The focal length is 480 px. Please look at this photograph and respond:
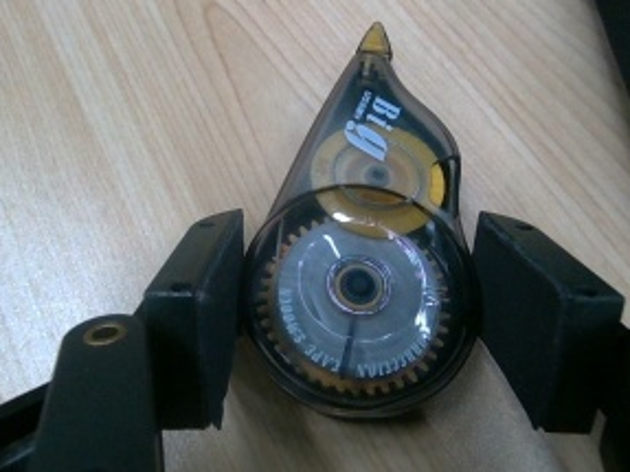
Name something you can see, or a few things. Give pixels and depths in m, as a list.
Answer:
- wooden table [12,130]: 0.123 m

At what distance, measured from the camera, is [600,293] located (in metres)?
0.067

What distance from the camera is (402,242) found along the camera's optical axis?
82 millimetres

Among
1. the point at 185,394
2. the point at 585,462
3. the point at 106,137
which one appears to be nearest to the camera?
the point at 185,394

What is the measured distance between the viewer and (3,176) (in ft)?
0.386

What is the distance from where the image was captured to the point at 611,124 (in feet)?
0.448

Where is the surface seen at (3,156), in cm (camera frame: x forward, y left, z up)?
(12.0, 7.9, 2.0)

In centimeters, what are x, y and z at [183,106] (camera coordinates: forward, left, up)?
(12.9, 3.6, 3.5)

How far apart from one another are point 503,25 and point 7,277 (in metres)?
0.156

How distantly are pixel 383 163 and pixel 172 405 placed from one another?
0.056 metres

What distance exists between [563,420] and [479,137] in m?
0.081

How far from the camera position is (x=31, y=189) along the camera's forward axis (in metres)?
0.117

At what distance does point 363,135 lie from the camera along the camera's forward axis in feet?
0.306

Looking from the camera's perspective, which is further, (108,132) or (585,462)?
(108,132)

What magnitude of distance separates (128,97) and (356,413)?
10.2 cm

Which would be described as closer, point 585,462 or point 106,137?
point 585,462

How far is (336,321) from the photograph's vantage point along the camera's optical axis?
81mm

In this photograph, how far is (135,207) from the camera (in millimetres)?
117
